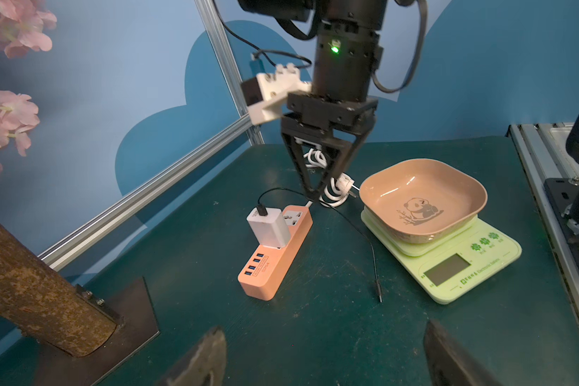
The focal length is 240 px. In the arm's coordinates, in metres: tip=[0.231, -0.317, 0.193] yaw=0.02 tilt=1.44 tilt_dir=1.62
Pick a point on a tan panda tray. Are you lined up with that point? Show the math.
Tan panda tray: at (422, 198)
Where the gripper would land if lowered vertically: below the image
Gap right in the image ~ 0.123 m
Gap up in the image ~ 0.235 m
Image right, in the arm's axes = (cos(yaw), sin(yaw)) = (cos(0.02), sin(0.02)) = (1.000, 0.020)
Image up, in the arm's axes = (-sin(yaw), cos(yaw)) = (-0.020, 1.000)
Move = gap right * image right + gap up * image up = 0.123 * (1.000, 0.020) + 0.235 * (-0.020, 1.000) = (0.118, 0.237) m
New position = tip + move = (0.231, -0.317) + (0.118, 0.237) = (0.349, -0.080) m
Length of the move = sqrt(0.118**2 + 0.237**2) = 0.265 m
Lined up (within 0.02 m)? 0.265 >= 0.02, so no
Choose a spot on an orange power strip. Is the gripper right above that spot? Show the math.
Orange power strip: at (262, 275)
Where the gripper would land if lowered vertically: below the image
Gap right in the image ~ -0.111 m
Gap up in the image ~ 0.150 m
Image right, in the arm's axes = (cos(yaw), sin(yaw)) = (cos(0.02), sin(0.02)) = (1.000, 0.020)
Image up, in the arm's axes = (-sin(yaw), cos(yaw)) = (-0.020, 1.000)
Move = gap right * image right + gap up * image up = -0.111 * (1.000, 0.020) + 0.150 * (-0.020, 1.000) = (-0.114, 0.148) m
New position = tip + move = (0.231, -0.317) + (-0.114, 0.148) = (0.117, -0.169) m
Length of the move = sqrt((-0.114)**2 + 0.148**2) = 0.187 m
Lined up (within 0.02 m)? 0.187 >= 0.02, so no
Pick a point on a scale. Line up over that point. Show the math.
Scale: at (451, 264)
Where the gripper would land if lowered vertically: below the image
Gap right in the image ~ 0.124 m
Gap up in the image ~ 0.139 m
Image right, in the arm's axes = (cos(yaw), sin(yaw)) = (cos(0.02), sin(0.02)) = (1.000, 0.020)
Image up, in the arm's axes = (-sin(yaw), cos(yaw)) = (-0.020, 1.000)
Move = gap right * image right + gap up * image up = 0.124 * (1.000, 0.020) + 0.139 * (-0.020, 1.000) = (0.121, 0.141) m
New position = tip + move = (0.231, -0.317) + (0.121, 0.141) = (0.352, -0.176) m
Length of the move = sqrt(0.121**2 + 0.141**2) = 0.186 m
Lined up to begin with (within 0.02 m)? 0.186 >= 0.02, so no
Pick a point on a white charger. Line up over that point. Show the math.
White charger: at (269, 226)
Where the gripper would land if lowered vertically: below the image
Gap right in the image ~ -0.097 m
Gap up in the image ~ 0.193 m
Image right, in the arm's axes = (cos(yaw), sin(yaw)) = (cos(0.02), sin(0.02)) = (1.000, 0.020)
Image up, in the arm's axes = (-sin(yaw), cos(yaw)) = (-0.020, 1.000)
Move = gap right * image right + gap up * image up = -0.097 * (1.000, 0.020) + 0.193 * (-0.020, 1.000) = (-0.101, 0.191) m
New position = tip + move = (0.231, -0.317) + (-0.101, 0.191) = (0.130, -0.126) m
Length of the move = sqrt((-0.101)**2 + 0.191**2) = 0.216 m
Lined up to begin with (within 0.02 m)? 0.216 >= 0.02, so no
